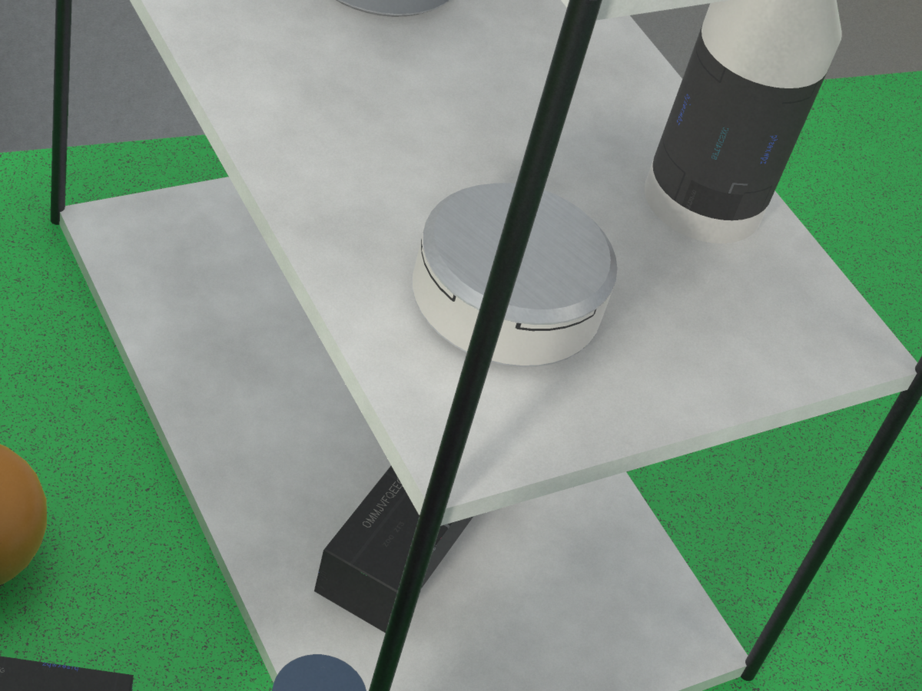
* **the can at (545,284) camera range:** 70.4 cm
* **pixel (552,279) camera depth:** 70.6 cm
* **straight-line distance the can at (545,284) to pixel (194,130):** 175.9 cm
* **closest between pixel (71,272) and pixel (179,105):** pixel (71,272)
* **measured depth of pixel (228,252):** 108.0 cm
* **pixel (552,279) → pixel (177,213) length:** 45.2 cm
